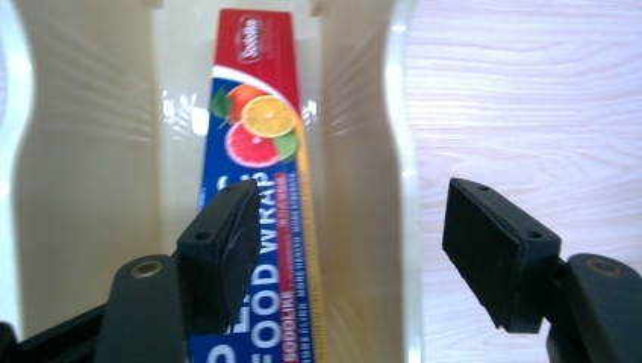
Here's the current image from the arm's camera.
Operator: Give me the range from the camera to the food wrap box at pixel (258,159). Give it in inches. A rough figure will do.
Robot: About 7 inches
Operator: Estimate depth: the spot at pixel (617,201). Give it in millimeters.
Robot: About 363 millimeters
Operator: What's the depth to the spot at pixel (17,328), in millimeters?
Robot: About 120 millimeters
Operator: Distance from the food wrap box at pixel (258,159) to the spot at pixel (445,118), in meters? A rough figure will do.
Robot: About 0.22 meters
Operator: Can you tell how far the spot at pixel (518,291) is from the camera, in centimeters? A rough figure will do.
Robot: About 7 centimeters
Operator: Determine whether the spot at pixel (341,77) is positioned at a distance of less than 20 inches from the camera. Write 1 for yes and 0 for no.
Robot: 1
